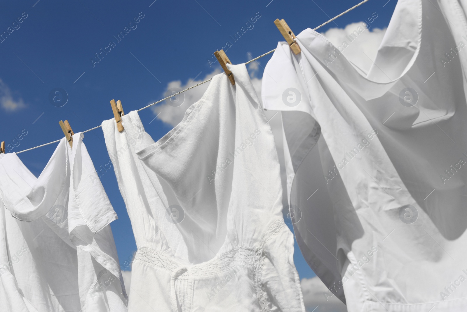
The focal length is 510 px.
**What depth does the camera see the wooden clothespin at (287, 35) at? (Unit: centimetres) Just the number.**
86.4

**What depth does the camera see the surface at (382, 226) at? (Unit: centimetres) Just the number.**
78.8

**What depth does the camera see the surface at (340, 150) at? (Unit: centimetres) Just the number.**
81.8

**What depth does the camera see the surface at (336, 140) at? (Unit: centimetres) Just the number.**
82.2

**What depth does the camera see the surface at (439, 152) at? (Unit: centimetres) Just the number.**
79.6

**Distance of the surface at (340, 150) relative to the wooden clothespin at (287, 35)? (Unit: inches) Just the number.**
8.4

